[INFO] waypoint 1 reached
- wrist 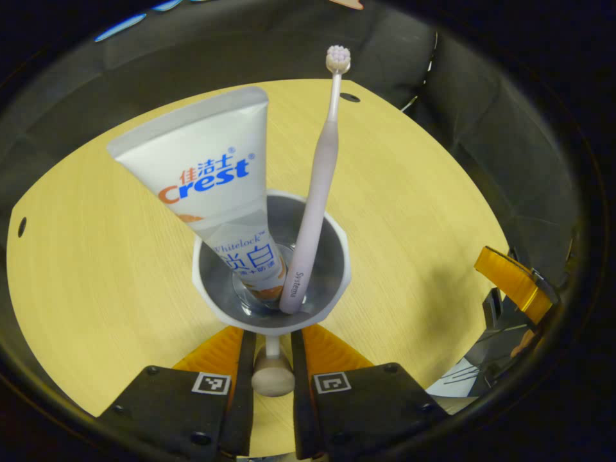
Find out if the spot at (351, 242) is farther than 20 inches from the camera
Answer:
No.
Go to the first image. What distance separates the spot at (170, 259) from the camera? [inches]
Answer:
7.7 inches.
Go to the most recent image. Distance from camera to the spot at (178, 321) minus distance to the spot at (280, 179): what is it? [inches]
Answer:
-4.0 inches.
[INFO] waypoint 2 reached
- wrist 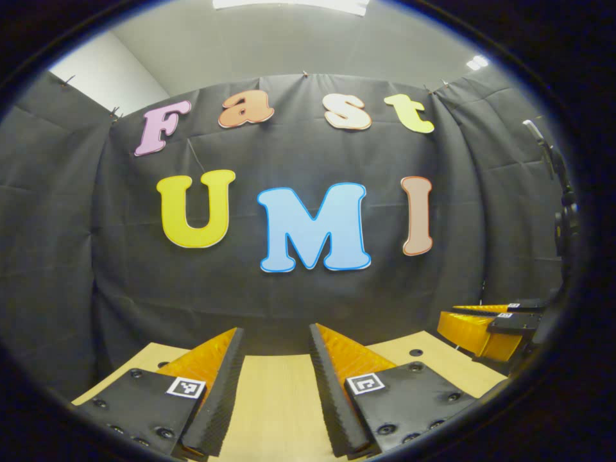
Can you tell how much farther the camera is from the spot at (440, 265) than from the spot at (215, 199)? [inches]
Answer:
3.8 inches.
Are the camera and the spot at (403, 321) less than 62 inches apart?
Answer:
Yes.
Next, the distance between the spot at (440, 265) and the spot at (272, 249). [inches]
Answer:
27.5 inches.
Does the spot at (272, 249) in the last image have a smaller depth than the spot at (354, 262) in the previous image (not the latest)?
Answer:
No.
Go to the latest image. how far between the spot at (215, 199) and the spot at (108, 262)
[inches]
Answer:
24.6 inches.
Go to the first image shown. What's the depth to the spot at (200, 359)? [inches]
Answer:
2.8 inches.
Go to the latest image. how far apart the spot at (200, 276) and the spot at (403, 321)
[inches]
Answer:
33.0 inches.
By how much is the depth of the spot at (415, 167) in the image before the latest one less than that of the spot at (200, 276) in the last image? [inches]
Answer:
11.3 inches.
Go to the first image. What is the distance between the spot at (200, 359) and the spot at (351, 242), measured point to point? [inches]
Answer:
8.4 inches.
